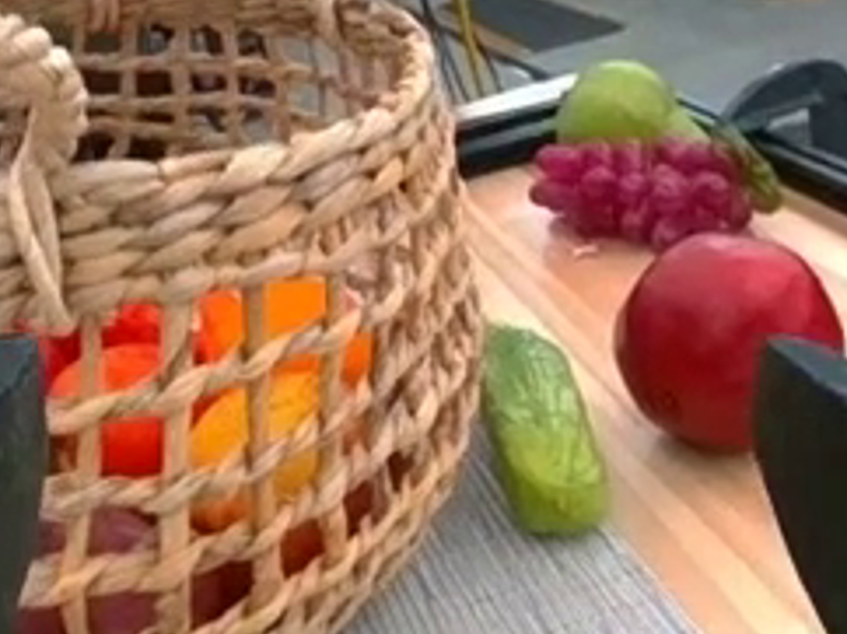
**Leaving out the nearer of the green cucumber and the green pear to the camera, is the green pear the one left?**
Yes

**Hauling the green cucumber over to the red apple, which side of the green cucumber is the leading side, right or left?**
Right

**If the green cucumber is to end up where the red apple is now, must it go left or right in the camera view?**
Right

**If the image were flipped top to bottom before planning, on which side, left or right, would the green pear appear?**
Right

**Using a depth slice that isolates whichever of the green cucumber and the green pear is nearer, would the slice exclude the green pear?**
Yes

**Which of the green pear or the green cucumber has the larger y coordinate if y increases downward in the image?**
The green cucumber

